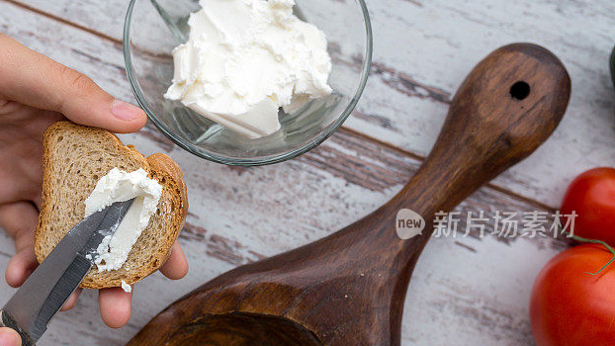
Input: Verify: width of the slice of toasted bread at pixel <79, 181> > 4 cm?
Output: Yes
